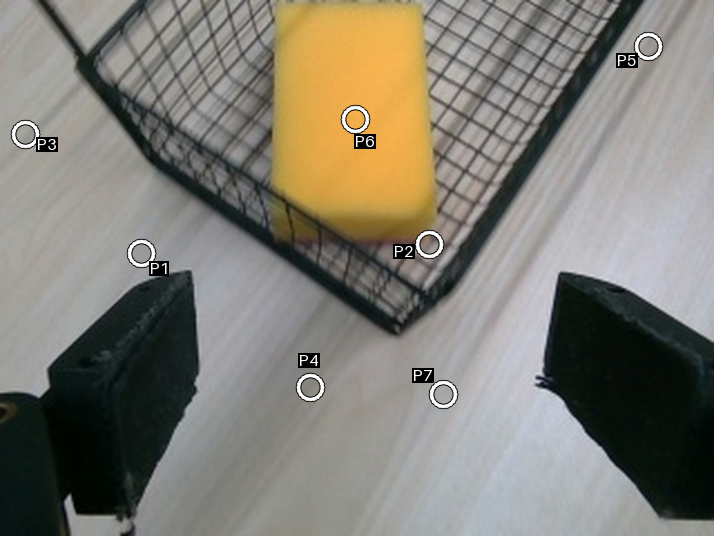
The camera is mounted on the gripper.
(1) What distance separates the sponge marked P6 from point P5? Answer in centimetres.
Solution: About 17.5 cm
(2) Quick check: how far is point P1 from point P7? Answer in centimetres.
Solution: About 15.2 cm
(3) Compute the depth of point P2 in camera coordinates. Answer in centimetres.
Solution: About 23.0 cm
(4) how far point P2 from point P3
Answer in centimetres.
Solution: About 20.7 cm
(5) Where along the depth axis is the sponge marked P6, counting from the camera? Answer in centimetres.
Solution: About 20.6 cm
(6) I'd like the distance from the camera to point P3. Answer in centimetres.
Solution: About 23.2 cm
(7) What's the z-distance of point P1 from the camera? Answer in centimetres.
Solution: About 22.1 cm
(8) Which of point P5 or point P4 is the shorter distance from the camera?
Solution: Point P4
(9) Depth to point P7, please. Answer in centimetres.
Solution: About 21.5 cm
